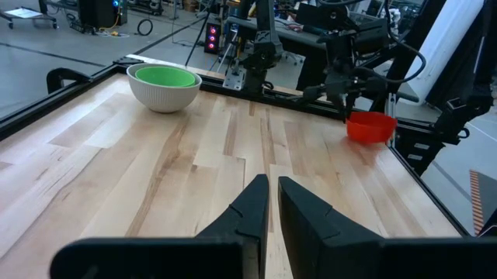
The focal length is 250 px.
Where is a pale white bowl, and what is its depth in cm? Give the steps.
Pixel: (165, 99)
Edge pixels: (129, 83), (196, 94)
Span in pixels = sqrt((196 - 129)^2 + (94 - 83)^2) = 68 px
Actual span: about 12.9 cm
Distance from the camera = focal length * actual span / span in pixels = 250 * 12.9 / 68 = 47.4 cm
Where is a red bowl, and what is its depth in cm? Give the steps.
Pixel: (368, 125)
Edge pixels: (347, 127), (395, 127)
Span in pixels = 395 - 347 = 48 px
Actual span: about 11.2 cm
Distance from the camera = focal length * actual span / span in pixels = 250 * 11.2 / 48 = 58.3 cm
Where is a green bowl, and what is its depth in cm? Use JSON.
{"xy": [168, 77], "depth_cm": 57.6}
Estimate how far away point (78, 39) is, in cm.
355.6
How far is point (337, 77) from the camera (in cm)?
57.1
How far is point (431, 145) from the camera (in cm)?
74.8
